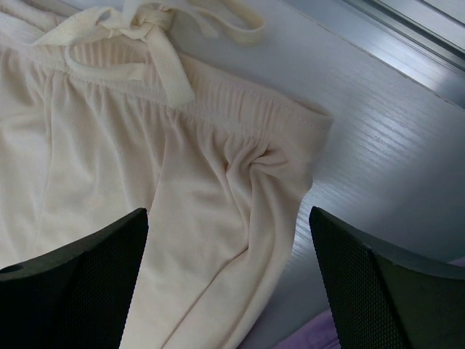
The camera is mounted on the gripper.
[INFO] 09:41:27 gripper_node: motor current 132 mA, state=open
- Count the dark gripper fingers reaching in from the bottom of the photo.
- Two
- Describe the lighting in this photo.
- Dim, with some soft shadows
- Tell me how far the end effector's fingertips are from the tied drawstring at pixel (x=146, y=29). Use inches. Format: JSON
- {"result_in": 4.2}
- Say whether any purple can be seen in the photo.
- Yes, there is something purple near the bottom right.
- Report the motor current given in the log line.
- The motor current is 132 mA.
